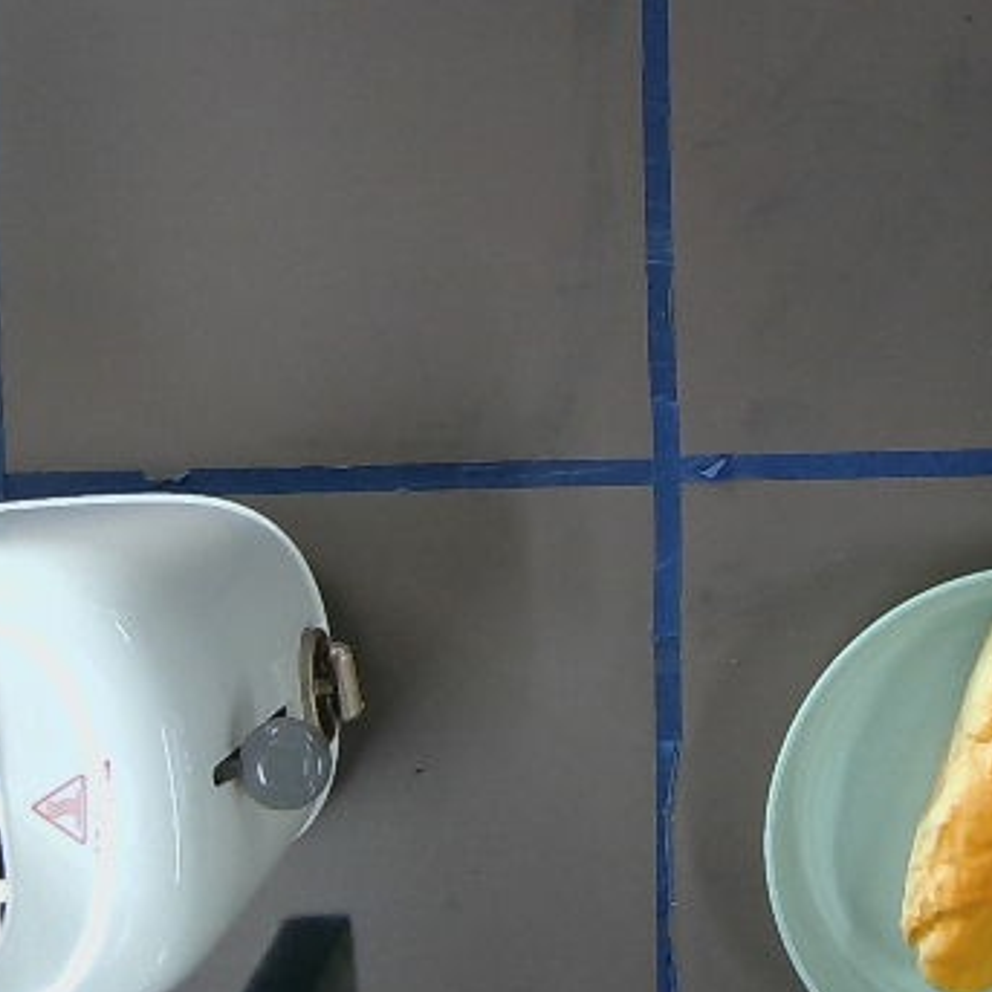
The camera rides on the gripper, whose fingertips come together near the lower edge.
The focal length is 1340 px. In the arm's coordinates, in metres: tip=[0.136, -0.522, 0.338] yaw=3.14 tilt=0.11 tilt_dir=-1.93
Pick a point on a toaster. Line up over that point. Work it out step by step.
Toaster: pixel (15, 629)
Where the gripper would land: (656, 617)
Offset right in the image ~ -0.163 m
Offset up in the image ~ 0.020 m
Image right, in the arm's axes = (cos(yaw), sin(yaw)) = (cos(3.14), sin(3.14)) = (-1.000, 0.002)
Image up, in the arm's axes = (-sin(yaw), cos(yaw)) = (-0.002, -1.000)
Move = offset right * image right + offset up * image up = -0.163 * (-1.000, 0.002) + 0.020 * (-0.002, -1.000) = (0.163, -0.020) m
Goal = tip + move = (0.136, -0.522) + (0.163, -0.020) = (0.299, -0.542) m
Length of the move = sqrt(0.163**2 + (-0.020)**2) = 0.164 m
Lined up before the move (within 0.02 m)? 0.164 >= 0.02, so no
